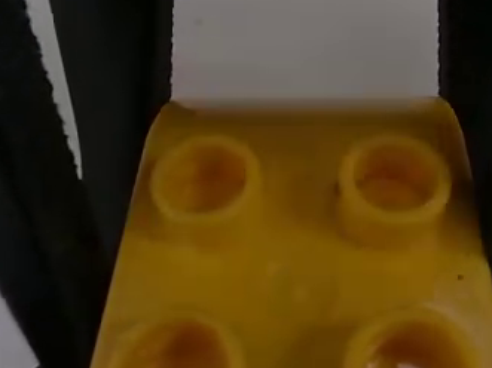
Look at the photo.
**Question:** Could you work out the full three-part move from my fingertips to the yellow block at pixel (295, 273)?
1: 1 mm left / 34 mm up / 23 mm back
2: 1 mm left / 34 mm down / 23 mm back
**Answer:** 1: 1 mm left / 34 mm up / 23 mm back

